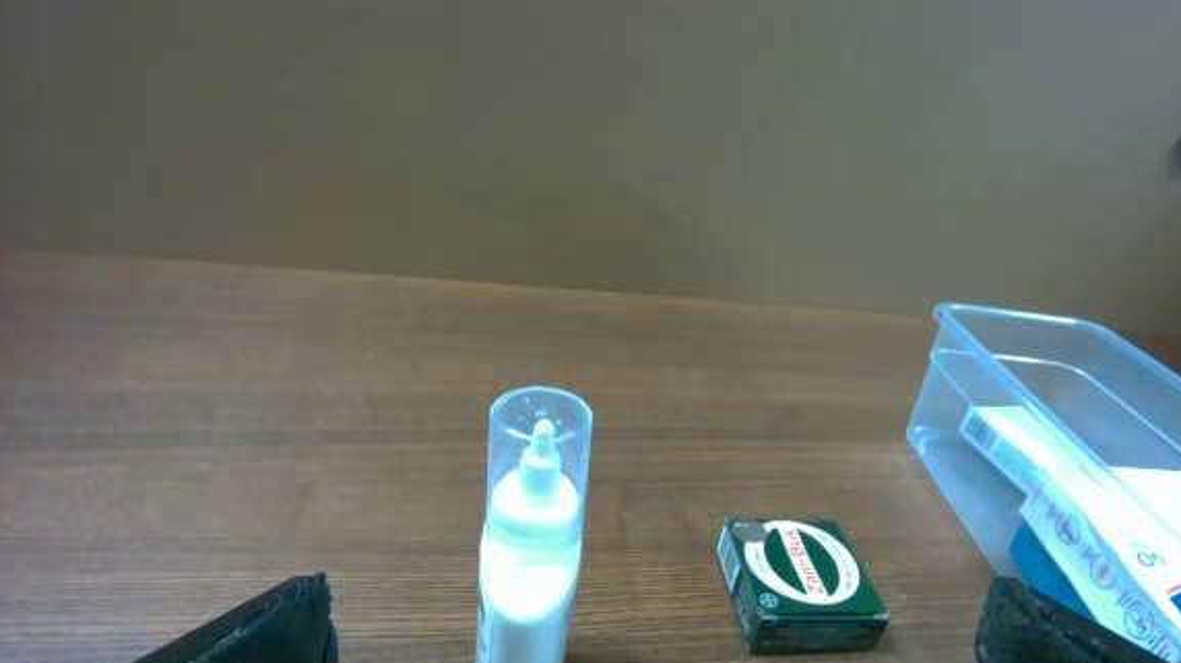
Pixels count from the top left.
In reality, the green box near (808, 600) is 2.7 inches wide.
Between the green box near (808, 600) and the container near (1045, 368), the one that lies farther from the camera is the container.
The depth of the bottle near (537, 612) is 7.1 inches.
